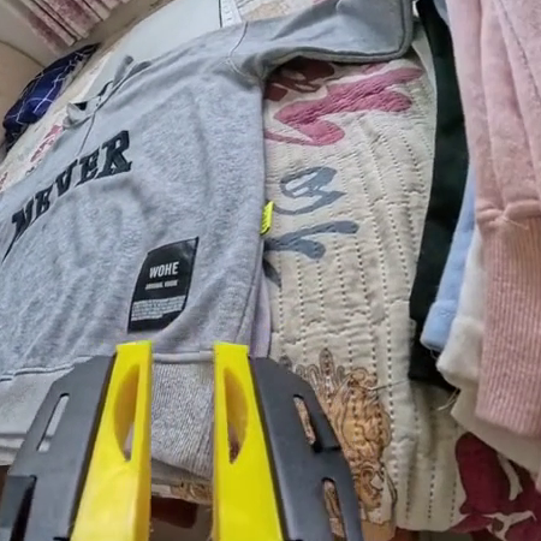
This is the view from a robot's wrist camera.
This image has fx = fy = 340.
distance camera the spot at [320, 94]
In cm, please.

around 40.8 cm

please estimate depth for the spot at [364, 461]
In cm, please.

around 19.7 cm

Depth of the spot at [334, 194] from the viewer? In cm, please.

around 31.0 cm

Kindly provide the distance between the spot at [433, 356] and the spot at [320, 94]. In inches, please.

around 13.5 in

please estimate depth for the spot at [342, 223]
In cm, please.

around 28.7 cm

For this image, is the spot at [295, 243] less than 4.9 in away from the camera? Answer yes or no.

no

